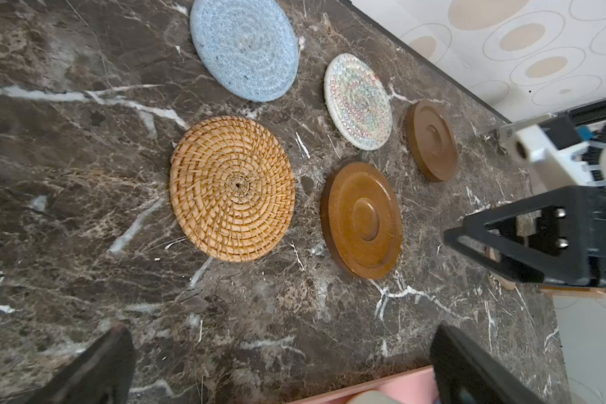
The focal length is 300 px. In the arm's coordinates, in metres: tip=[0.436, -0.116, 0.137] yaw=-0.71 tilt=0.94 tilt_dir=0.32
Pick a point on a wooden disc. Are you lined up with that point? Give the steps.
Wooden disc: pixel (361, 220)
Spot straight below the gripper: (165, 311)
Offset right in the image ≈ 0.182 m
Offset up in the image ≈ 0.068 m
Image right, in the arm's axes = (cos(yaw), sin(yaw)) = (cos(-0.71), sin(-0.71)) = (0.758, -0.652)
Image up, in the arm's axes = (-sin(yaw), cos(yaw)) = (0.652, 0.758)
Move = offset right * image right + offset up * image up = 0.182 * (0.758, -0.652) + 0.068 * (0.652, 0.758) = (0.182, -0.067) m
New position = tip + move = (0.436, -0.116) + (0.182, -0.067) = (0.618, -0.183) m
Length of the move = sqrt(0.182^2 + (-0.067)^2) = 0.194 m
Lined up (within 0.02 m)? 0.194 >= 0.02, so no
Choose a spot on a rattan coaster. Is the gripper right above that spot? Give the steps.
Rattan coaster: pixel (232, 176)
Spot straight below the gripper: (165, 311)
Offset right in the image ≈ 0.038 m
Offset up in the image ≈ 0.086 m
Image right, in the arm's axes = (cos(yaw), sin(yaw)) = (cos(-0.71), sin(-0.71)) = (0.758, -0.652)
Image up, in the arm's axes = (-sin(yaw), cos(yaw)) = (0.652, 0.758)
Move = offset right * image right + offset up * image up = 0.038 * (0.758, -0.652) + 0.086 * (0.652, 0.758) = (0.085, 0.040) m
New position = tip + move = (0.436, -0.116) + (0.085, 0.040) = (0.521, -0.076) m
Length of the move = sqrt(0.085^2 + 0.040^2) = 0.094 m
Lined up (within 0.02 m)? 0.094 >= 0.02, so no
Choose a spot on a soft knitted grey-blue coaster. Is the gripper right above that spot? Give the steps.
Soft knitted grey-blue coaster: pixel (244, 39)
Spot straight below the gripper: (165, 311)
Offset right in the image ≈ 0.041 m
Offset up in the image ≈ 0.201 m
Image right, in the arm's axes = (cos(yaw), sin(yaw)) = (cos(-0.71), sin(-0.71)) = (0.758, -0.652)
Image up, in the arm's axes = (-sin(yaw), cos(yaw)) = (0.652, 0.758)
Move = offset right * image right + offset up * image up = 0.041 * (0.758, -0.652) + 0.201 * (0.652, 0.758) = (0.162, 0.126) m
New position = tip + move = (0.436, -0.116) + (0.162, 0.126) = (0.598, 0.010) m
Length of the move = sqrt(0.162^2 + 0.126^2) = 0.205 m
Lined up (within 0.02 m)? 0.205 >= 0.02, so no
